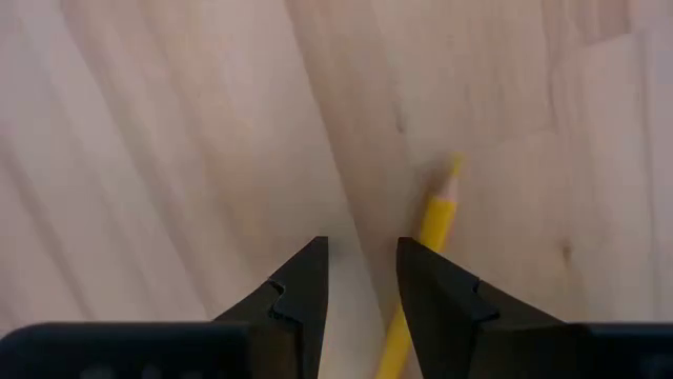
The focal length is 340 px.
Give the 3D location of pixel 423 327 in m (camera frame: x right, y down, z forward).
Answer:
(0.022, 0.034, 0.084)

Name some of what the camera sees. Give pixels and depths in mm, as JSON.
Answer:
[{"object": "yellow pencil", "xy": [430, 237], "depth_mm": 107}]

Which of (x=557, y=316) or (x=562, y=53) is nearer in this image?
(x=562, y=53)

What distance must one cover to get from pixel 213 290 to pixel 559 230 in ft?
0.385

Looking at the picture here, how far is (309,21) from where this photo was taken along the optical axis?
0.313 feet

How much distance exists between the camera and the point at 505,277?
0.382ft

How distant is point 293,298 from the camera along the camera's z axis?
0.217 feet

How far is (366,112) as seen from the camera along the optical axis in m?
0.102

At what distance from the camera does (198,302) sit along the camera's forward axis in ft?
0.378

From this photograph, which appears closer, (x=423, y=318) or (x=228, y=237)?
(x=423, y=318)

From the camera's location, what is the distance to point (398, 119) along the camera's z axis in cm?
10.3

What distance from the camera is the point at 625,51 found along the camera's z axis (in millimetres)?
100

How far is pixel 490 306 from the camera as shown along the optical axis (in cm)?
6.4

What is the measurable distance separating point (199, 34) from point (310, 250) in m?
0.068

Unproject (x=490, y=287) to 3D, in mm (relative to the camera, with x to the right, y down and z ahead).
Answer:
(33, 20, 71)

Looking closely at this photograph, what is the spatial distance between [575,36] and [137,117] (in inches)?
5.15

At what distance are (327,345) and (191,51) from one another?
10.5 centimetres
